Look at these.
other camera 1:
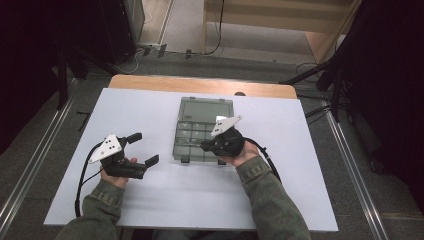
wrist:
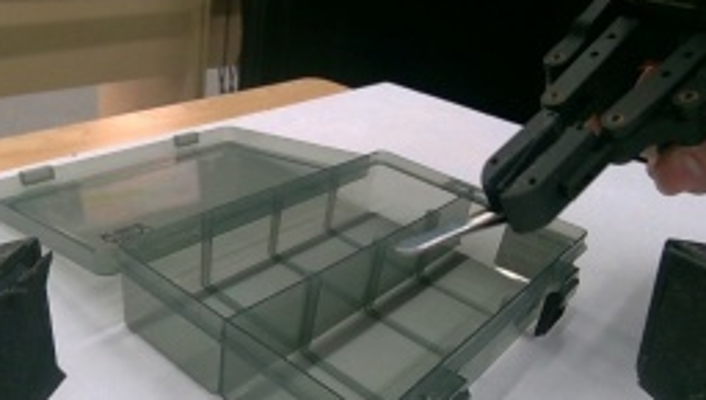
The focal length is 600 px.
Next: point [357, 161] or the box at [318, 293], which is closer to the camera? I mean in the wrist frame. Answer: The box at [318, 293].
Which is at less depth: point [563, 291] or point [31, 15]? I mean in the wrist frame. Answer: Point [563, 291].
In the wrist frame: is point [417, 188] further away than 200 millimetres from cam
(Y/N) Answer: Y.
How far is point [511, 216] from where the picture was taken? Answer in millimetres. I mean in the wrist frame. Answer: 230 millimetres.
